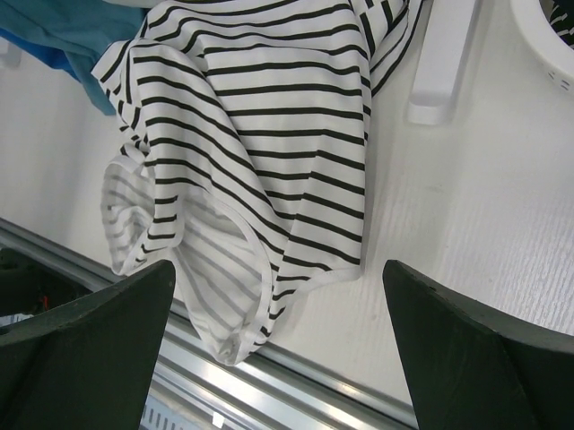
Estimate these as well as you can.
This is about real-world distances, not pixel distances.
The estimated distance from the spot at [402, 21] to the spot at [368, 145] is 10.3 cm.
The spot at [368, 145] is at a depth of 30.0 cm.
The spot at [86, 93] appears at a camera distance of 47.1 cm.
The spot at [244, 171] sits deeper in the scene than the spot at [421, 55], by 5.4 cm.
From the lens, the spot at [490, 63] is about 26.0 cm away.
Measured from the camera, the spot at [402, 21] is 28.4 cm away.
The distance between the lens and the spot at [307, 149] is 29.9 cm.
